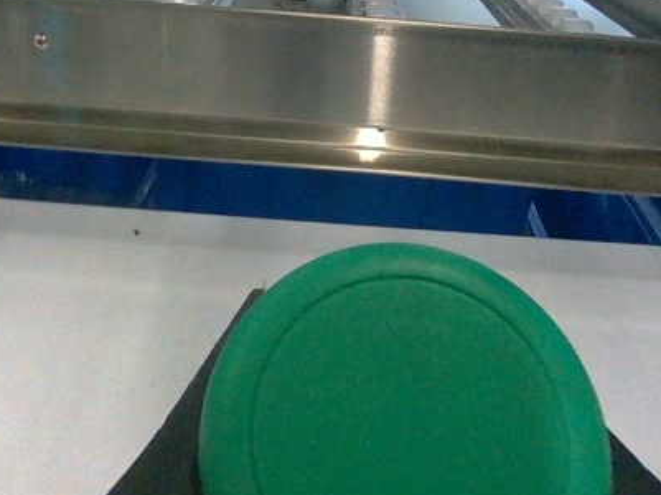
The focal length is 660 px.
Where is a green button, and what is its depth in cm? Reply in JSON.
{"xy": [406, 381], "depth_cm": 6.5}
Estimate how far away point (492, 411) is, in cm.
6.7
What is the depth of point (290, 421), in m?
0.064
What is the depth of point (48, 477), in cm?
32.2
